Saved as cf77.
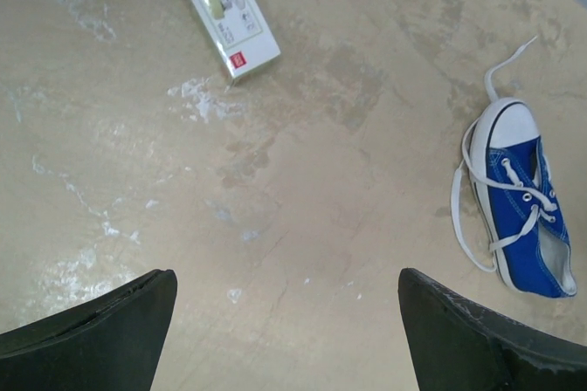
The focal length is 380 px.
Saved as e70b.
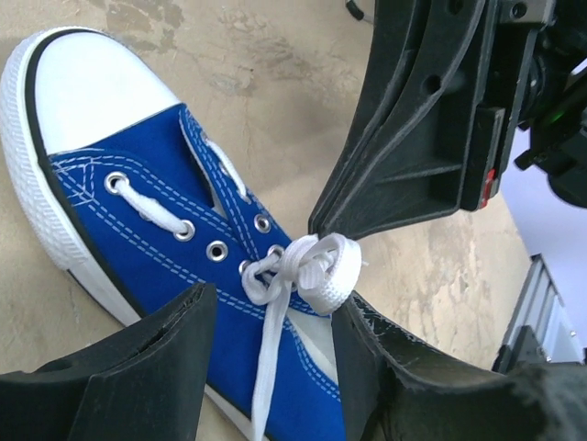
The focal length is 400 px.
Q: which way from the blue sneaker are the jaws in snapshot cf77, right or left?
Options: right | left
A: left
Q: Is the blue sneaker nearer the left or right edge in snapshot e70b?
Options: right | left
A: left
